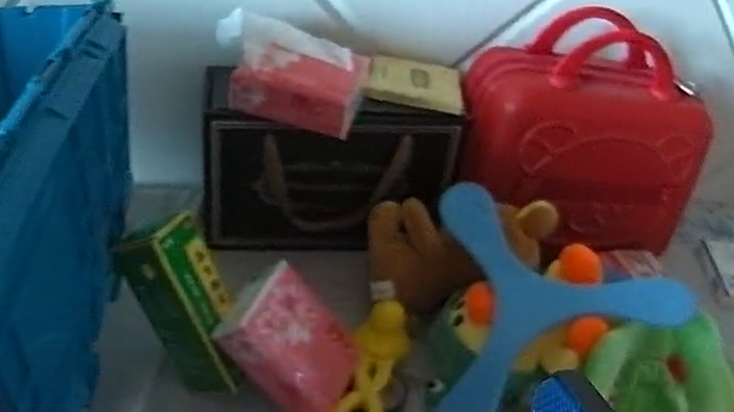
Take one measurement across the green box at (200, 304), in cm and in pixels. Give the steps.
Real size ≈ 7.3 cm
Opposite edges: (151, 324), (228, 293)
Size in pixels = √((228 − 151)² + (324 − 293)²) = 83 px
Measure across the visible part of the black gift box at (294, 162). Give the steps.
Real size ≈ 27.1 cm
Opposite edges: (203, 157), (454, 173)
Size in pixels = √((454 − 203)² + (173 − 157)²) = 252 px
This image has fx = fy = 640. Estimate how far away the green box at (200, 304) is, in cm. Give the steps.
Distance from the camera = focal length × real size / size in pixels = 640 × 7.3 / 83 = 56.3 cm
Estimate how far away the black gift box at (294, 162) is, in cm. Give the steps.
Distance from the camera = focal length × real size / size in pixels = 640 × 27.1 / 252 = 68.8 cm
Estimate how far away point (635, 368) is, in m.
0.480
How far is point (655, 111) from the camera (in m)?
0.595
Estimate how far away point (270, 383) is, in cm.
52.8
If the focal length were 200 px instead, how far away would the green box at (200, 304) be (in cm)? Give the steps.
Distance from the camera = focal length × real size / size in pixels = 200 × 7.3 / 83 = 17.6 cm
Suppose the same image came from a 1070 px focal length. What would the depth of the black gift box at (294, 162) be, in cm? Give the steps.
Distance from the camera = focal length × real size / size in pixels = 1070 × 27.1 / 252 = 115.1 cm
